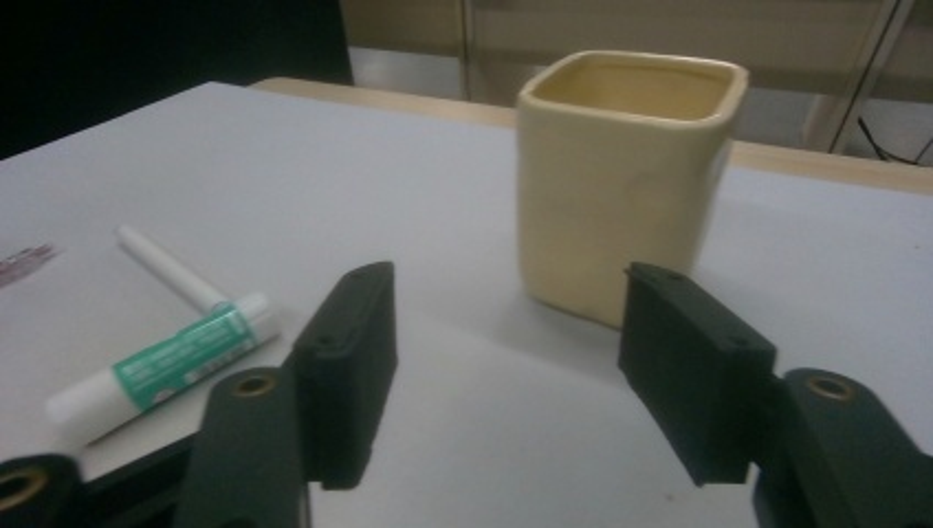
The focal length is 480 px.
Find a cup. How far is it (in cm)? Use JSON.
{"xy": [626, 115], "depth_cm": 17.5}
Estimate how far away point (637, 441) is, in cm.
19.4
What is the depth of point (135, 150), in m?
0.467
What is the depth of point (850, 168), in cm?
38.7
